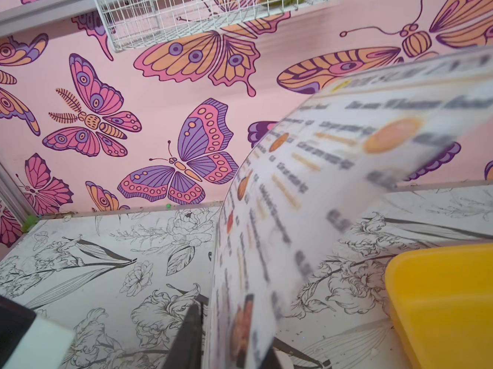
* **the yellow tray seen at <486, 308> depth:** 11 in.
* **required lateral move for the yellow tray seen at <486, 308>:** Right.
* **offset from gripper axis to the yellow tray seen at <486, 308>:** Right by 12 in, then down by 7 in.
